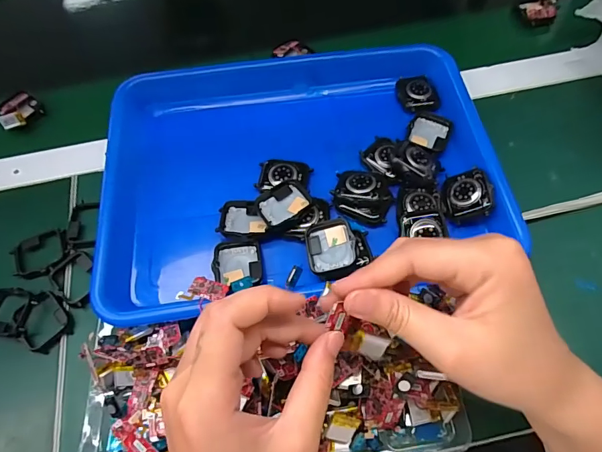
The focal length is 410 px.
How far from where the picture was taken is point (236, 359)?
171 millimetres

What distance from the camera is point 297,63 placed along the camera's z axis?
0.408m

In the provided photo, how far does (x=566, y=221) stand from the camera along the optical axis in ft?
1.154

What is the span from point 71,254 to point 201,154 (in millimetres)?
143

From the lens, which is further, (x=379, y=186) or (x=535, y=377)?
(x=379, y=186)

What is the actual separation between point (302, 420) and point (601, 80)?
1.348 ft

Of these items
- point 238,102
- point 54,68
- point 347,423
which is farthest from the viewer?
point 54,68

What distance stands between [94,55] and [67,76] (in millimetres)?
189

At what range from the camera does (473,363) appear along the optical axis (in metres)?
0.185

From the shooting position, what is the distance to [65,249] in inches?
13.88

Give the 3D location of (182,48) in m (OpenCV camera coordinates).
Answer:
(-0.345, -0.515, 1.200)

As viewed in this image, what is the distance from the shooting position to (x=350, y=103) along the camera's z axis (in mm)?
418

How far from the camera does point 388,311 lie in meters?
0.200

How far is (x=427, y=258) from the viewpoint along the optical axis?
0.193 m

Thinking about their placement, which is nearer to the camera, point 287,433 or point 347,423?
point 287,433

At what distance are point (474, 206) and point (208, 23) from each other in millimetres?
1018

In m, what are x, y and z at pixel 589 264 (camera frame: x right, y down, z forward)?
(0.238, 0.032, 0.341)

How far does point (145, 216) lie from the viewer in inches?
13.90

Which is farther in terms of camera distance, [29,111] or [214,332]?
[29,111]

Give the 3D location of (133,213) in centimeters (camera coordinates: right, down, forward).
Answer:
(-14.0, -1.0, 34.7)

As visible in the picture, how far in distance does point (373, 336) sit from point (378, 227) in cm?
12.5

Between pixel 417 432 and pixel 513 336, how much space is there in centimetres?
13.4

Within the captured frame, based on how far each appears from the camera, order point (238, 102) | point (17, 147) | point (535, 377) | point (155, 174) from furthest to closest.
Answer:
point (17, 147)
point (238, 102)
point (155, 174)
point (535, 377)
